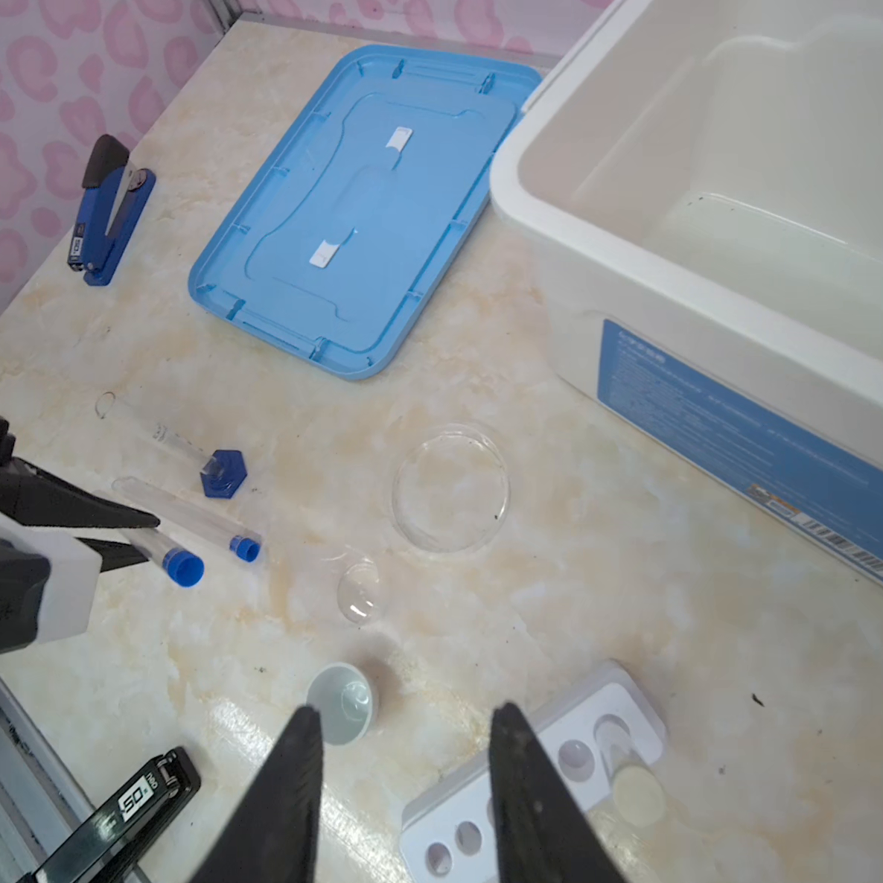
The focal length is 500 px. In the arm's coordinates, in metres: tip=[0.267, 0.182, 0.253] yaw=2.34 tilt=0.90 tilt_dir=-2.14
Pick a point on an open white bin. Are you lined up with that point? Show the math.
Open white bin: at (773, 403)
Going straight down, the gripper lands at: (505, 689)
Gap right in the image ≈ 0.132 m
Gap up in the image ≈ 0.106 m
Image right, in the arm's axes = (cos(yaw), sin(yaw)) = (cos(2.34), sin(2.34)) = (-0.696, 0.718)
Image up, in the arm's axes = (-sin(yaw), cos(yaw)) = (-0.718, -0.696)
Move = gap right × image right + gap up × image up = 0.132 × (-0.696, 0.718) + 0.106 × (-0.718, -0.696) = (-0.168, 0.021) m
New position = tip + move = (0.267, 0.182) + (-0.168, 0.021) = (0.099, 0.203) m
Length of the move = √((-0.168)² + 0.021²) = 0.169 m
Lined up (within 0.02 m)? 0.169 ≥ 0.02, so no
